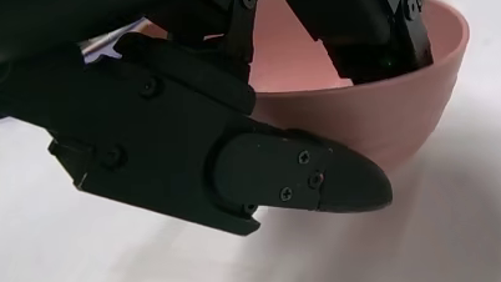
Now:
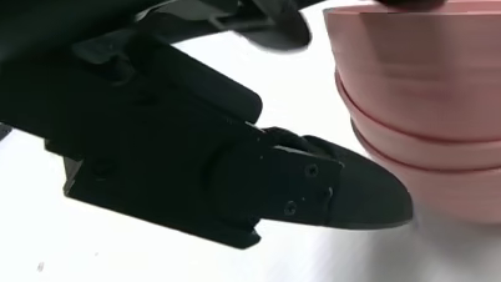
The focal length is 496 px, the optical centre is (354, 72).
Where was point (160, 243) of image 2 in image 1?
hidden
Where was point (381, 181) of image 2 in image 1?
on the gripper
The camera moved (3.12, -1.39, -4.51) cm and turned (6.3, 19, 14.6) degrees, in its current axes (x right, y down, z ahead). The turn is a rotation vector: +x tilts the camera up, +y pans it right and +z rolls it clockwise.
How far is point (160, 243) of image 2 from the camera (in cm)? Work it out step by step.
Same point in image 1: hidden, so can't triangulate
Depth by eye ≈ 27.9 cm
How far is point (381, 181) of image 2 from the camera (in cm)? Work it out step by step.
Same point in image 1: it moves with the camera, so can't triangulate
Depth by eye ≈ 13.2 cm
